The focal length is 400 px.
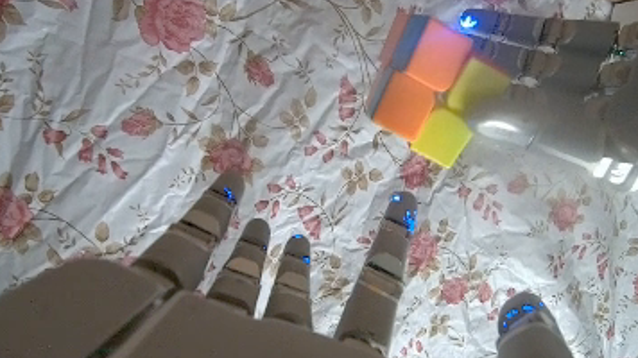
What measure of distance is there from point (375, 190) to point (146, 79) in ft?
1.128

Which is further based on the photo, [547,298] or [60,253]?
[547,298]

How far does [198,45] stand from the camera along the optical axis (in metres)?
0.543

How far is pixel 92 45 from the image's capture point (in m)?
0.509

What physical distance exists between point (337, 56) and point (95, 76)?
30.7 cm

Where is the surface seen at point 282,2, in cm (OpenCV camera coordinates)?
(-4.7, -21.1, 56.0)

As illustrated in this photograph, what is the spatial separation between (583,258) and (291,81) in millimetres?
611

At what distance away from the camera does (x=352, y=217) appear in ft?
2.026

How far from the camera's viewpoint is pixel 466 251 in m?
0.652

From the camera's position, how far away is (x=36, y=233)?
20.37 inches

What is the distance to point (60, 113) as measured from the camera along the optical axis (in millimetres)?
508

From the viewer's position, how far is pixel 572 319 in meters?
0.730

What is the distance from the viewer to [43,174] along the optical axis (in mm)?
511

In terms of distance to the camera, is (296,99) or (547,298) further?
(547,298)

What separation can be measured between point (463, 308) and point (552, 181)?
0.824 ft

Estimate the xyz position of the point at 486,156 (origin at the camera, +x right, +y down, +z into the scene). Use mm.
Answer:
(267, -30, 637)

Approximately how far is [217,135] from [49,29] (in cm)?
21.3

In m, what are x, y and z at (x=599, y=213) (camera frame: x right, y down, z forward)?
(0.520, 0.062, 0.723)

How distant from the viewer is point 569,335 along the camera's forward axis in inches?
28.88

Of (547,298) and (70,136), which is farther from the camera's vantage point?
(547,298)

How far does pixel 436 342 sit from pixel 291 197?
1.165 ft
